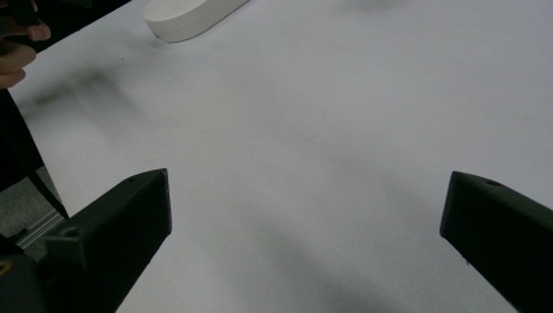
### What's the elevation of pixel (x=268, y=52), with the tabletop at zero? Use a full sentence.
Relative to the tabletop, the height of pixel (x=268, y=52) is 0 mm.

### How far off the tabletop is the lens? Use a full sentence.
The lens's height over the tabletop is 155 mm.

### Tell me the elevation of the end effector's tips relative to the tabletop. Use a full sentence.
To bring its tips level with the tabletop, the hand must descend 62 mm.

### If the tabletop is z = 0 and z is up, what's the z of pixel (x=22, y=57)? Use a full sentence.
Pixel (x=22, y=57) is 61 mm above the tabletop.

